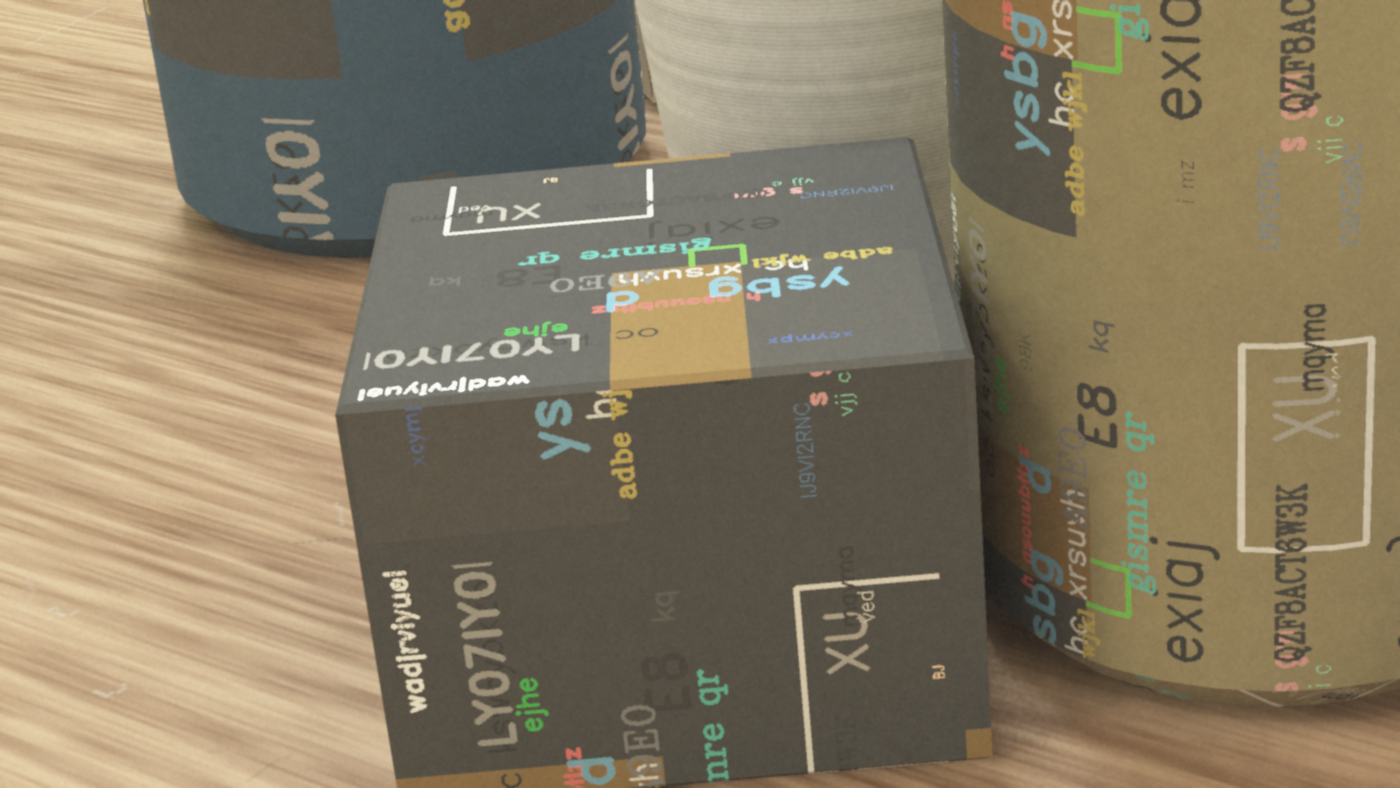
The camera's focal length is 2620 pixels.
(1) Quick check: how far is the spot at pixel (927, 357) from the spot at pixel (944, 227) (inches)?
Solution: 3.7in
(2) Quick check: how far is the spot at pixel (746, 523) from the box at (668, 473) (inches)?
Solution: 0.4in
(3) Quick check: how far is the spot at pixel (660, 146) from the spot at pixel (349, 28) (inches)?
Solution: 3.2in
